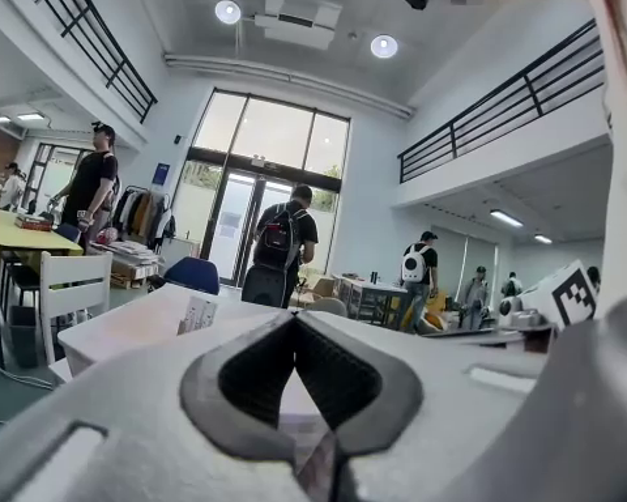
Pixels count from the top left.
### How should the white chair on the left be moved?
Hold it firmly by its backrest and lift it clear of the table before moving it.

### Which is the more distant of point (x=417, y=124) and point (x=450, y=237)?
point (x=450, y=237)

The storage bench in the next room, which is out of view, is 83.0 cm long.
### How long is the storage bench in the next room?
The storage bench in the next room is 83.0 cm long.

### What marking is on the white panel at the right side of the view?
It has a black square marker with a blocky white pattern inside.

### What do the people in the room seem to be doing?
Standing and working around tables

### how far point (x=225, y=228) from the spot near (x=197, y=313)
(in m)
3.72

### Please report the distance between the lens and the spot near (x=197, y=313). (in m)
0.52

